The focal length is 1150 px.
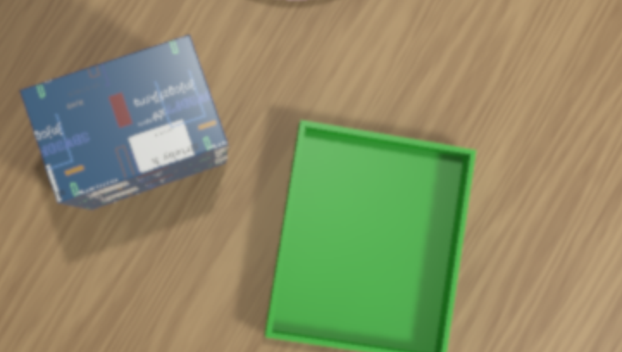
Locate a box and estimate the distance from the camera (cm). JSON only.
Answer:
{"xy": [126, 125], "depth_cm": 63.3}

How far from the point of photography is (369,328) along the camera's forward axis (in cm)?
80.0

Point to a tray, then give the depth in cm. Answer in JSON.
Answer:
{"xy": [371, 242], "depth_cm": 80.3}

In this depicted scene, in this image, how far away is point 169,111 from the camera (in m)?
0.635

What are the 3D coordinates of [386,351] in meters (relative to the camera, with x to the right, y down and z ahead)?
(0.051, 0.117, 0.774)

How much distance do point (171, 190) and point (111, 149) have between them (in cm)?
16.9

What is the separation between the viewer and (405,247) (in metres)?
0.805

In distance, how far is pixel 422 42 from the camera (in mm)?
817

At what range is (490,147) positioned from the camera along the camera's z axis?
2.679 feet

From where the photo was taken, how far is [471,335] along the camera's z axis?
80.8 cm

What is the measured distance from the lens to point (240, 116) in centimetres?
80.4

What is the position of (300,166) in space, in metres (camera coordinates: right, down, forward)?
(-0.007, -0.007, 0.802)

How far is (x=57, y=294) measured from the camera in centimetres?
78.8
